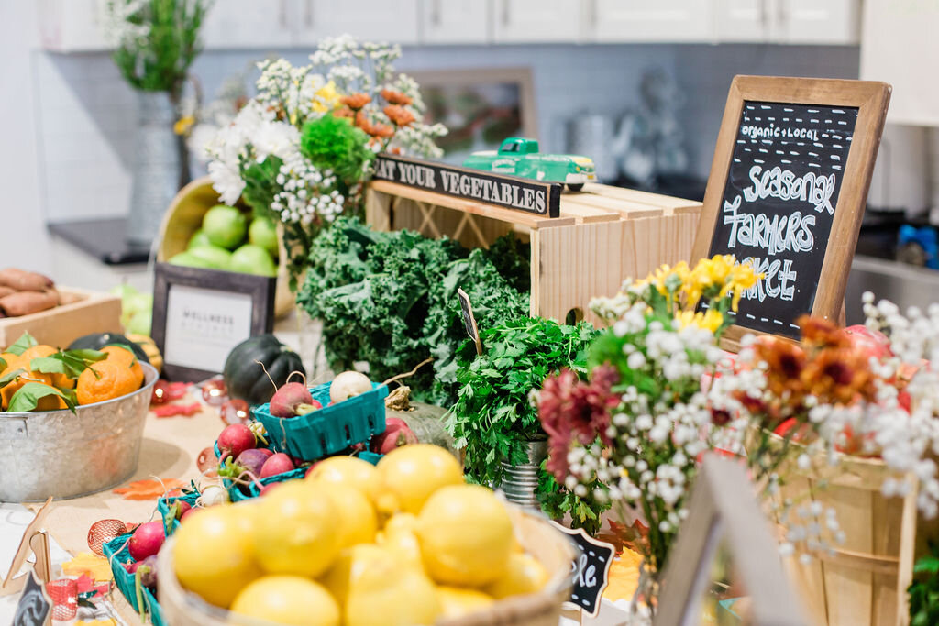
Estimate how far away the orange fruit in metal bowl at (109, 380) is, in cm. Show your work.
Opposite edges: (75, 389), (143, 374)
Real span: about 10.0 cm
Span in the image = sqrt((143 - 75)^2 + (389 - 374)^2) = 70 px
Focal length: about 910 px
Distance from the camera = focal length * real span / span in the image = 910 * 10.0 / 70 = 130.0 cm
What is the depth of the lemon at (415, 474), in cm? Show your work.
Opposite edges: (388, 492), (450, 453)
Real span: about 6.5 cm
Span in the image = sqrt((450 - 388)^2 + (492 - 453)^2) = 73 px
Distance from the camera = focal length * real span / span in the image = 910 * 6.5 / 73 = 81.0 cm
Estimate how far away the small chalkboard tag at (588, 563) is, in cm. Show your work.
Opposite edges: (577, 528), (596, 617)
Real span: about 9.8 cm
Span in the image = sqrt((596 - 577)^2 + (617 - 528)^2) = 91 px
Distance from the camera = focal length * real span / span in the image = 910 * 9.8 / 91 = 98.0 cm
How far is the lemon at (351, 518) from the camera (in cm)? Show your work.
Opposite edges: (309, 482), (374, 541)
Real span: about 7.2 cm
Span in the image = sqrt((374 - 309)^2 + (541 - 482)^2) = 88 px
Distance from the camera = focal length * real span / span in the image = 910 * 7.2 / 88 = 74.5 cm
